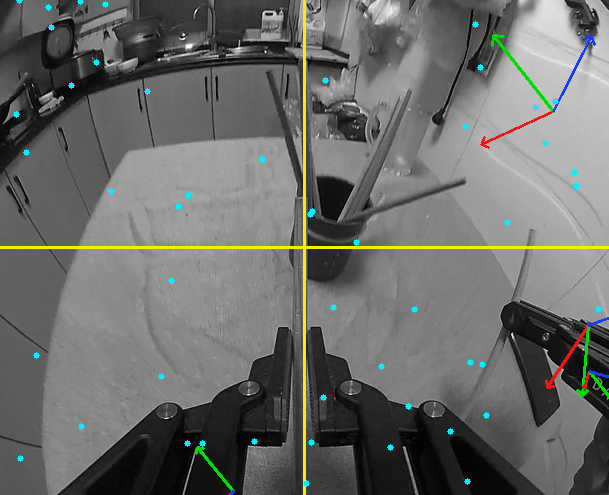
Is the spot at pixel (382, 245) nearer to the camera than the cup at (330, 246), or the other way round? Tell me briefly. The cup at (330, 246) sits closer.
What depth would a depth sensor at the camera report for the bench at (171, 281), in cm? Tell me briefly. Roughly 28.8 cm from the viewpoint.
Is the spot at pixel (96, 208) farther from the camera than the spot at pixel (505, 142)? Nope.
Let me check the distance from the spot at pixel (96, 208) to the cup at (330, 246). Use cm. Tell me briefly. Around 39.6 cm.
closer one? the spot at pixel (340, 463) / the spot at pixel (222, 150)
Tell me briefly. I'd say the spot at pixel (340, 463).
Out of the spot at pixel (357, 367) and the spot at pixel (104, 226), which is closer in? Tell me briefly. The spot at pixel (357, 367), I think.
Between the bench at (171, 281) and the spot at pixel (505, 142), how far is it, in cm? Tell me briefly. That's roughly 70.5 cm.
